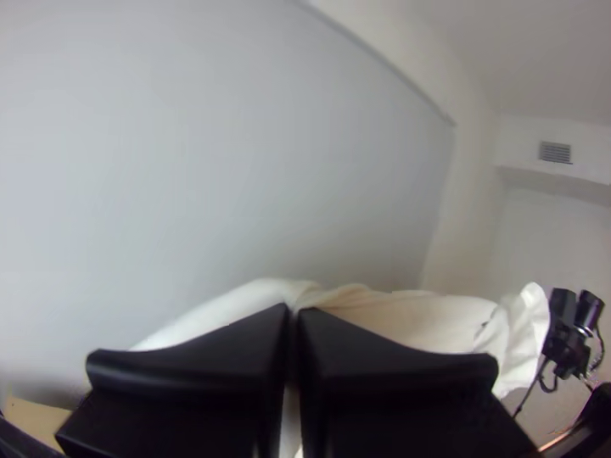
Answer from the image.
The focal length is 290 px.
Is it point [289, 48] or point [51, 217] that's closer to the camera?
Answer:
For point [289, 48] versus point [51, 217], closer to the camera is point [51, 217].
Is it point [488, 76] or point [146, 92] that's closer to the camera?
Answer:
For point [488, 76] versus point [146, 92], closer to the camera is point [146, 92].
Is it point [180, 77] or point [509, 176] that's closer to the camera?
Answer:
For point [180, 77] versus point [509, 176], closer to the camera is point [180, 77].
